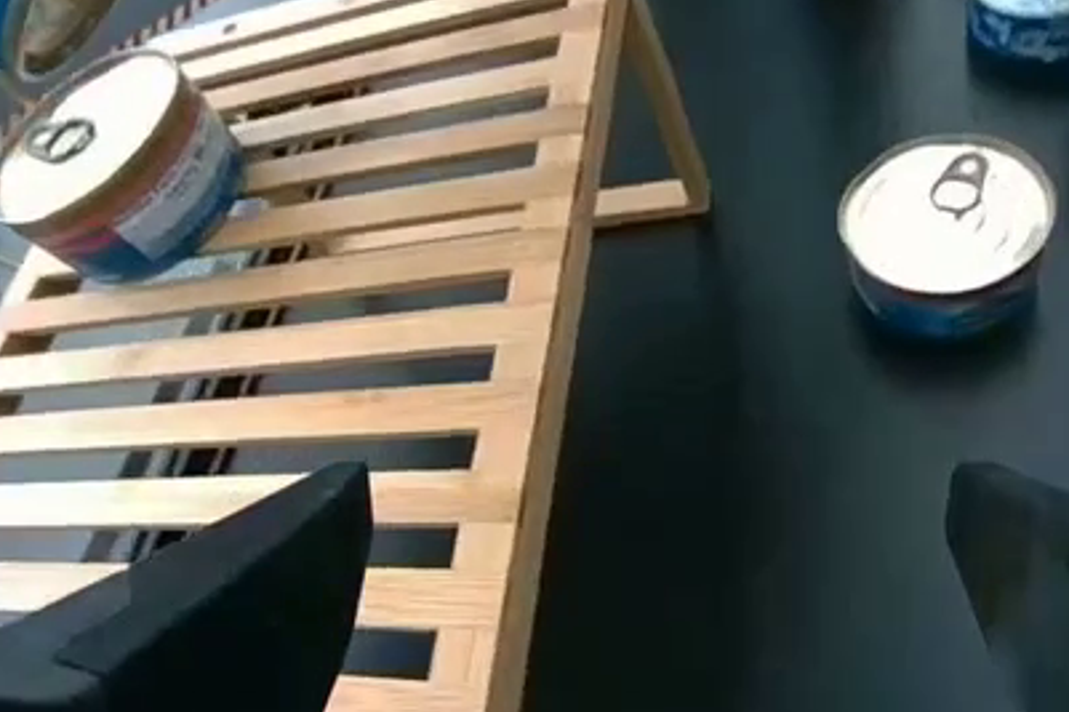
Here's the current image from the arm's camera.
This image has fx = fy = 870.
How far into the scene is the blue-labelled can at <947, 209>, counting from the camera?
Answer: Roughly 14.7 inches.
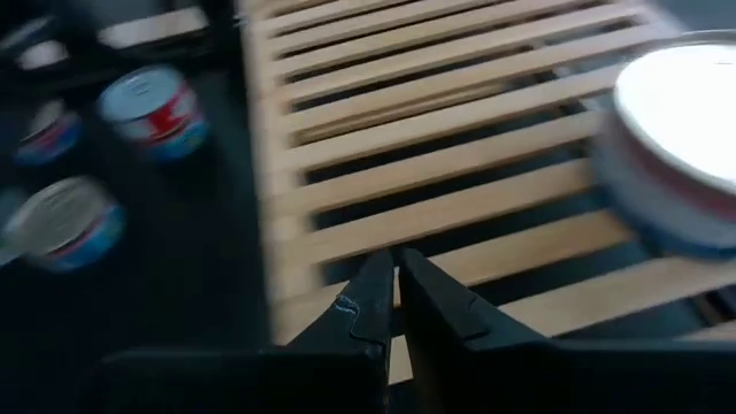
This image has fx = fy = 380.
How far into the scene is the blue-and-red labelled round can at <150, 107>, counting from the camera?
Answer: Roughly 15.2 inches.
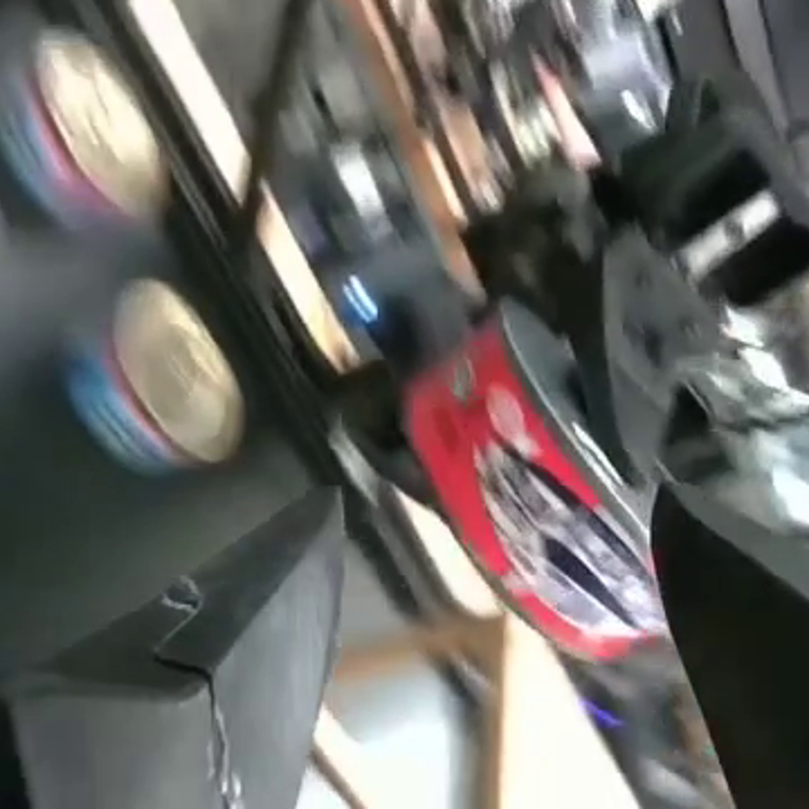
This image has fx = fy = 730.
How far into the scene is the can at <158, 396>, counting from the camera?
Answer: Roughly 15.0 inches.
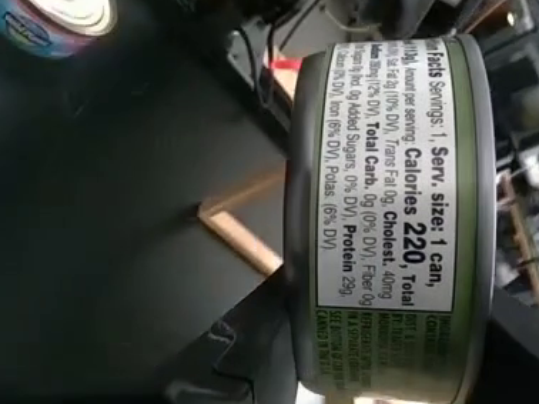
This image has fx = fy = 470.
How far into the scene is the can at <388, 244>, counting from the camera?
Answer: Roughly 2.9 inches.
